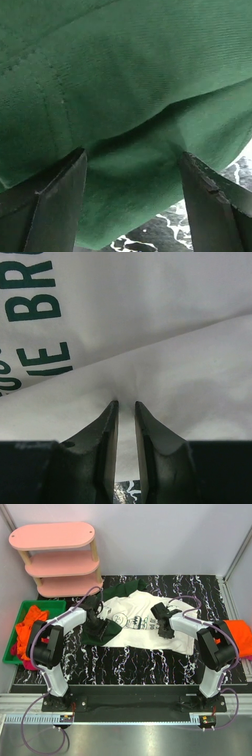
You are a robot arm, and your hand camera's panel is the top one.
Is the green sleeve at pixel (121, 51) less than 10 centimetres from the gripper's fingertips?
yes
